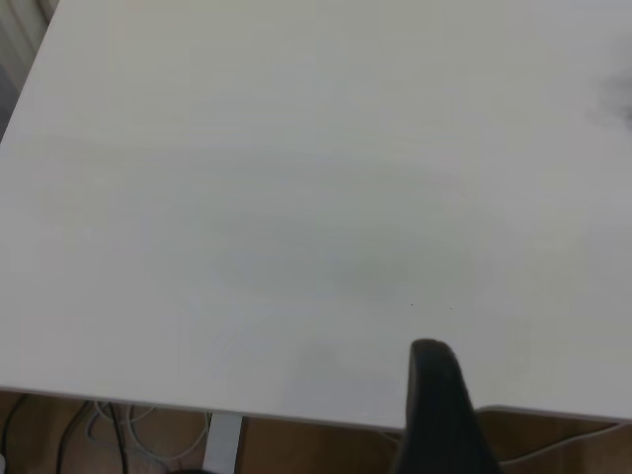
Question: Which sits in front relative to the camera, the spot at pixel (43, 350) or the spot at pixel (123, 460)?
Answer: the spot at pixel (43, 350)

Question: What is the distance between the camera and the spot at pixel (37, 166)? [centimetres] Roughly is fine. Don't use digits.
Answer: fifty-six centimetres

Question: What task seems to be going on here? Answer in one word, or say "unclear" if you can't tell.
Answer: Unclear

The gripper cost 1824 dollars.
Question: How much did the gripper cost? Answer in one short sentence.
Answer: The gripper cost 1824 dollars.

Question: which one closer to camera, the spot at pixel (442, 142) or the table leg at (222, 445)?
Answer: the spot at pixel (442, 142)

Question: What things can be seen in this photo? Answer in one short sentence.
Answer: There is a white table, a dark gripper finger, and some cables on a brown floor.

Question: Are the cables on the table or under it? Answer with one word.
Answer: Under

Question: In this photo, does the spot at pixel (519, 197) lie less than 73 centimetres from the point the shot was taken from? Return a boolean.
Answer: true

